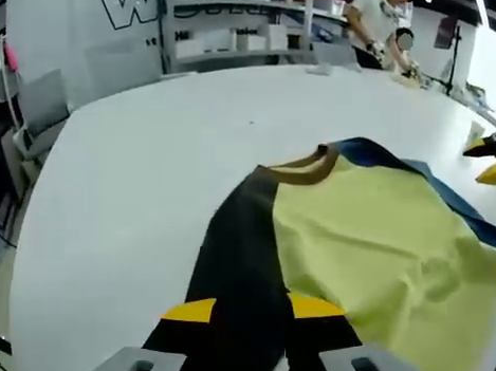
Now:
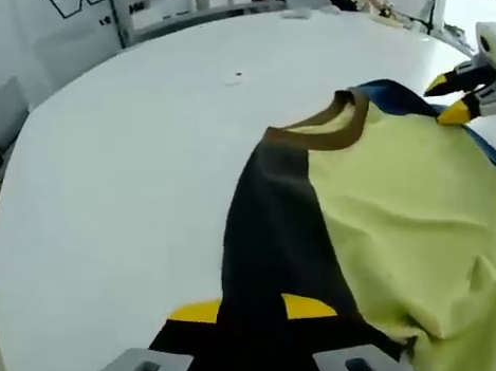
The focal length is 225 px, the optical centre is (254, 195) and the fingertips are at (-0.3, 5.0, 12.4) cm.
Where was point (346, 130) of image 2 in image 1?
[314, 173]
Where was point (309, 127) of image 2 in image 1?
[287, 168]
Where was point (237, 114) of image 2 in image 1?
[244, 151]
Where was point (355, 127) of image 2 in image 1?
[322, 171]
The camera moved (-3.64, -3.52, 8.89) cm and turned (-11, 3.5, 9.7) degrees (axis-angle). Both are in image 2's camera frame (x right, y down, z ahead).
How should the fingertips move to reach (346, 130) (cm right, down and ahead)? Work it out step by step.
Same point in image 1: (314, 173)
Lens distortion: too large to triangulate
Depth ≈ 20.2 cm
Right of the camera ≈ 9.0 cm
Down from the camera ≈ -6.4 cm
Offset = (right, down, depth) - fingertips = (9.0, -6.4, 20.2) - (-0.3, 5.0, 12.4) = (9.3, -11.4, 7.8) cm
Between the fingers? no
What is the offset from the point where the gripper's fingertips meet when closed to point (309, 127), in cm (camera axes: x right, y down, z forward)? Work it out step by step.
Same point in image 1: (287, 168)
Lens distortion: small
Corrected for the turn = (287, 168) rotated by (11, -3.5, -9.7) degrees = (265, 119)
Disparity in x = 265 - 309 = -44 px
Pixels from centre = 265 - 254 = 11 px
Depth = (focal length × move right - pixels from centre × move ahead) / disparity = (225 × (-3.64) - 11 × 8.89) / (-44) = (-819 - 97.79) / (-44) = -916.79 / (-44) = 20.8 cm
Right of the camera ≈ 5.3 cm
Down from the camera ≈ -6.7 cm
Offset = (right, down, depth) - fingertips = (5.3, -6.7, 20.8) - (-0.3, 5.0, 12.4) = (5.6, -11.7, 8.4) cm
Between the fingers? no
